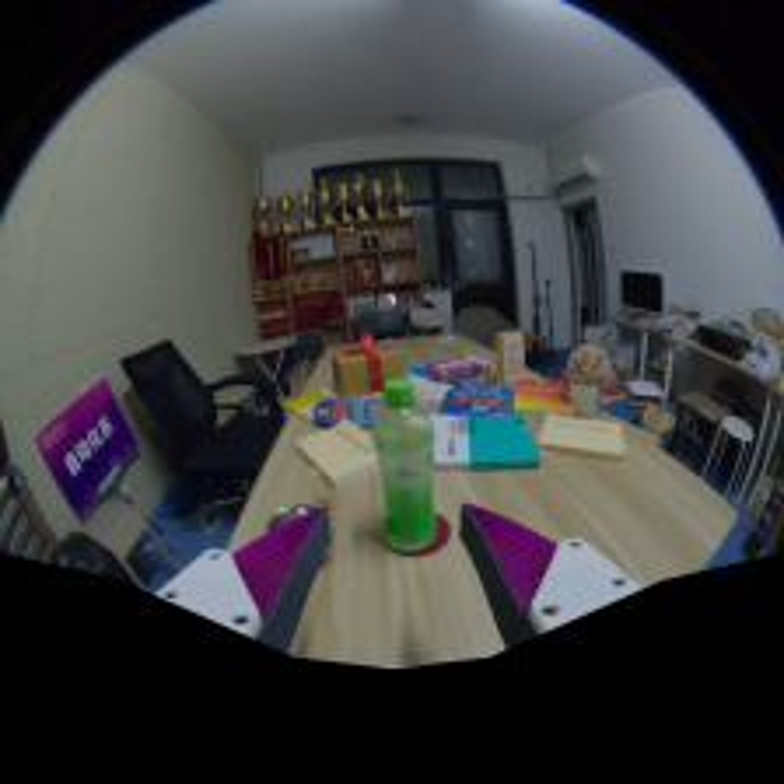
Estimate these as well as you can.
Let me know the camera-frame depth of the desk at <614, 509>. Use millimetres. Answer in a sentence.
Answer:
The desk at <614, 509> appears at a camera distance of 328 millimetres.
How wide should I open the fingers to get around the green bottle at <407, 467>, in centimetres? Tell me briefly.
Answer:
The green bottle at <407, 467> measures 5.2 centimetres across.
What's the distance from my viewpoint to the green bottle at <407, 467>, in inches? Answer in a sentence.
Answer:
In this image, the depth of the green bottle at <407, 467> is roughly 11.4 inches.
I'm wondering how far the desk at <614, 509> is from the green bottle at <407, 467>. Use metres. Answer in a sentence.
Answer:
The 3D distance between the green bottle at <407, 467> and the desk at <614, 509> comes to 0.322 metres.
